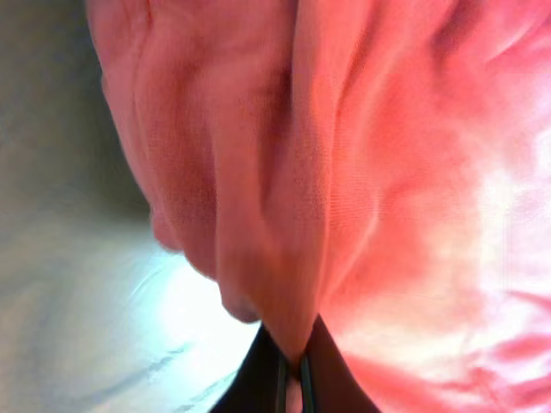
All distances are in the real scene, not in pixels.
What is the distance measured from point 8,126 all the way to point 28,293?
5.6 cm

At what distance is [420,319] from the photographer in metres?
0.153

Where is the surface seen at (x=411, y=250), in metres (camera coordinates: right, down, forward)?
(0.053, 0.017, 0.143)

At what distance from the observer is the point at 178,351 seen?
14.3 centimetres

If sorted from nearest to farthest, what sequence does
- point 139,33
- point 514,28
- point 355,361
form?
point 139,33 < point 514,28 < point 355,361

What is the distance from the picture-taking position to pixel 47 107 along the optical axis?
11.7 cm

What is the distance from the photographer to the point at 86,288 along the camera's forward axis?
0.434 ft

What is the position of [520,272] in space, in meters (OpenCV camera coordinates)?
(0.107, 0.029, 0.158)

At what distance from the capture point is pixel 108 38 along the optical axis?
106mm

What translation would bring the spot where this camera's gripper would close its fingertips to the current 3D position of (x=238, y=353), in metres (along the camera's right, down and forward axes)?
(-0.018, 0.023, 0.051)

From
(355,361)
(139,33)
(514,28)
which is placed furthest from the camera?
(355,361)

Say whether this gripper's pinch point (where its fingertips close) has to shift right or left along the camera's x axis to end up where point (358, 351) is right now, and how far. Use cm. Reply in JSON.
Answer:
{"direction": "right", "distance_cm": 3.1}

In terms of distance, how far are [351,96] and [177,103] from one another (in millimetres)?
56

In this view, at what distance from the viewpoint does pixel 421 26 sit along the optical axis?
0.122 m

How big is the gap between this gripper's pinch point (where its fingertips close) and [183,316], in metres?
0.059

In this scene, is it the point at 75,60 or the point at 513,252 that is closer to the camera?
the point at 75,60

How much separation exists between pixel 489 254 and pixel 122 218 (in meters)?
0.145

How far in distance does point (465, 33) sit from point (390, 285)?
0.313 ft

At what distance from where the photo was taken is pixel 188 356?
0.472 feet

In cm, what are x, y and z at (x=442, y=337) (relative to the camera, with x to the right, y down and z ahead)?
(7.3, 5.7, 15.8)

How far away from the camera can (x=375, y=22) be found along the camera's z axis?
0.118 m

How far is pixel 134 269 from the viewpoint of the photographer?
0.133 m

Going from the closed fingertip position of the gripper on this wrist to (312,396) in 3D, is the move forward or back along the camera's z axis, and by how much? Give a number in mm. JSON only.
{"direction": "back", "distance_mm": 37}

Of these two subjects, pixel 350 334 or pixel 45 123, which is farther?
pixel 350 334

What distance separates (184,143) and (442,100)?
0.301ft

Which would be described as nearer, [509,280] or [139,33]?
[139,33]

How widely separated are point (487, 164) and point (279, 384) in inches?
4.84
